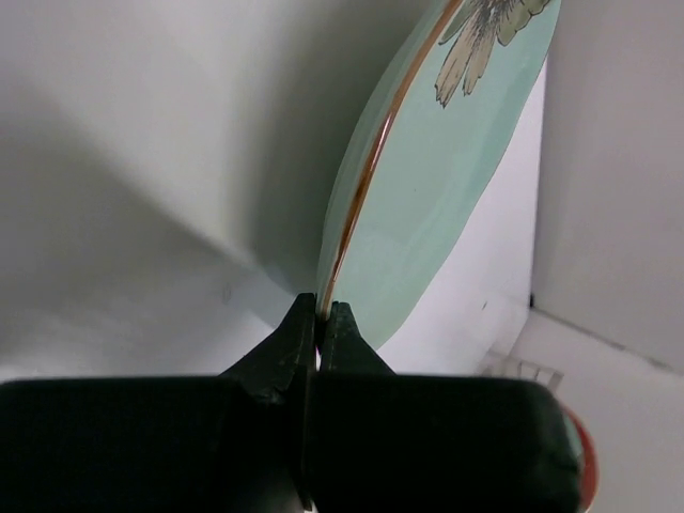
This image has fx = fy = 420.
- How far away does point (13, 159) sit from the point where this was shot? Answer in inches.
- 3.3 inches
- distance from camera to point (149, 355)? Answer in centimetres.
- 13.3 centimetres
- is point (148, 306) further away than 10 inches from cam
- no
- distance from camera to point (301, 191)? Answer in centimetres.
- 16.1 centimetres
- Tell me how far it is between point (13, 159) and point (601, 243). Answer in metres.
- 0.693 metres
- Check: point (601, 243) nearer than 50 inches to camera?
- yes
